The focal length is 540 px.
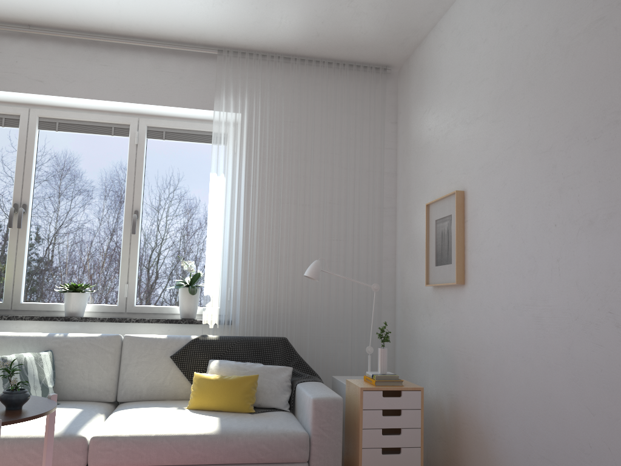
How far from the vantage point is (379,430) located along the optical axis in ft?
9.14

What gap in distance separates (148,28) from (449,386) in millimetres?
3040

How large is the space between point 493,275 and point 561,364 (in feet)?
2.07

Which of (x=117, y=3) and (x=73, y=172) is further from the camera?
(x=73, y=172)

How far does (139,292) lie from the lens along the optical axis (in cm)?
394

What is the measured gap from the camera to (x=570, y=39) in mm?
2160

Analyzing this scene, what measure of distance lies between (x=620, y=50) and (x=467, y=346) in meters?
1.60

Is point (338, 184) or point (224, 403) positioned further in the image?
point (338, 184)

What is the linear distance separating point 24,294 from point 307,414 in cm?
230

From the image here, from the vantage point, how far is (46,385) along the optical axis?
9.77 feet

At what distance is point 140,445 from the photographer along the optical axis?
253 cm

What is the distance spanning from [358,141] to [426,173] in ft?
2.25

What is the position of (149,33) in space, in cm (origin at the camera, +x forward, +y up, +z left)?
(374, 146, 112)

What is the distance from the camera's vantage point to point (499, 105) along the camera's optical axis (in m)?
2.68

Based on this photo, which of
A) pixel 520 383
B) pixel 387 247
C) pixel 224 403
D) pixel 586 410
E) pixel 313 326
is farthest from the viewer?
pixel 387 247

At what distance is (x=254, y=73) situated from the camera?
12.8 feet

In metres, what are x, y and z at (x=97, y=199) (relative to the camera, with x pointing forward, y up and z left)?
(3.95, 0.32, 1.57)

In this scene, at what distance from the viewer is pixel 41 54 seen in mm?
3741

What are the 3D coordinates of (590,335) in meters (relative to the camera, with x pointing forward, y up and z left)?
(1.96, -0.34, -1.02)

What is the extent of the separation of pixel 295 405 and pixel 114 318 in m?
1.39

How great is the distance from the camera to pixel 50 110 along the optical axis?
3920mm

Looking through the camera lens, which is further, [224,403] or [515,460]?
[224,403]

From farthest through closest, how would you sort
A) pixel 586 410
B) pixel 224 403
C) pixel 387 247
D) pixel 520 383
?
pixel 387 247, pixel 224 403, pixel 520 383, pixel 586 410
